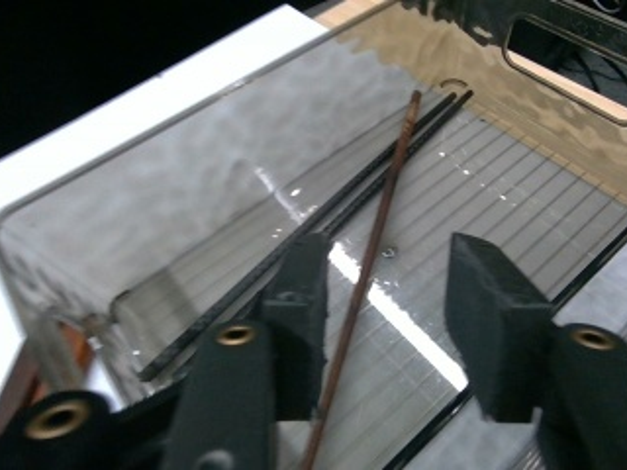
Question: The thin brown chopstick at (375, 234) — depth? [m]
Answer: 0.222 metres.

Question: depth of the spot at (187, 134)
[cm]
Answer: 19.0 centimetres.

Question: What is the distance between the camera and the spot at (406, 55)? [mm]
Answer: 246 millimetres.

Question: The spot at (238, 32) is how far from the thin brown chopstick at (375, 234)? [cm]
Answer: 21.8 centimetres.

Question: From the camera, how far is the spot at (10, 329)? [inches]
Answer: 8.9 inches.

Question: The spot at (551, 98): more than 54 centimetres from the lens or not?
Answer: No.

